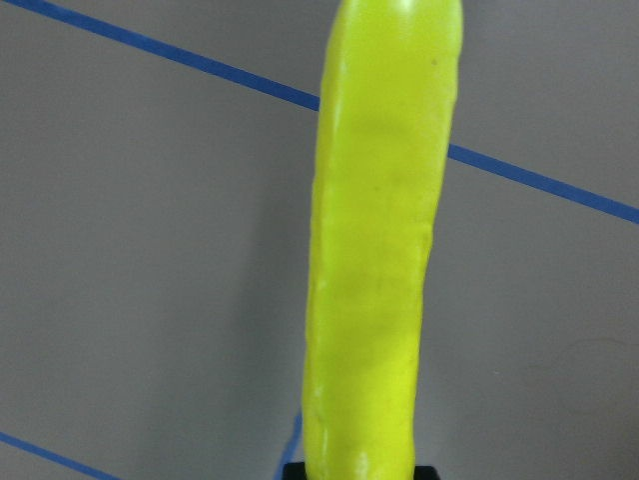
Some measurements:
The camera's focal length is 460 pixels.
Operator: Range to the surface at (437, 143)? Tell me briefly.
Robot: 5.3 inches from the camera.
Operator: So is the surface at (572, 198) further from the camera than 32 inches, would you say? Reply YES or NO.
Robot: NO.
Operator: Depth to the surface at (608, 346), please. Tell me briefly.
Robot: It's about 14.0 inches away.
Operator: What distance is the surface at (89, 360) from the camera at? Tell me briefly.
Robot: 16.4 inches, roughly.
